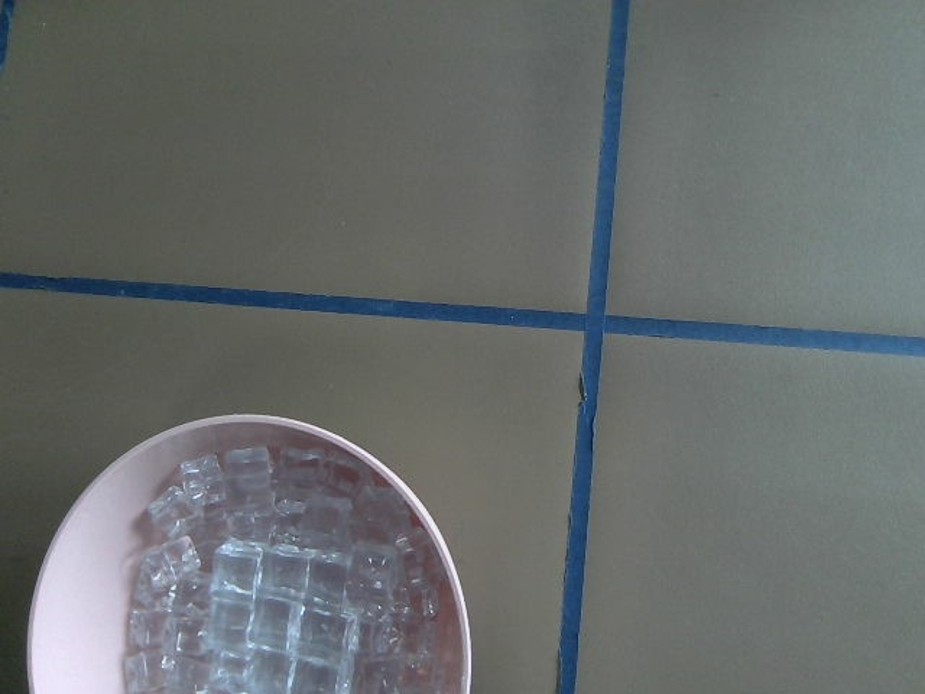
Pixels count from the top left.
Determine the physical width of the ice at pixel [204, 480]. Around 0.8 inches.
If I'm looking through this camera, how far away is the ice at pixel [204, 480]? Around 13.5 inches.
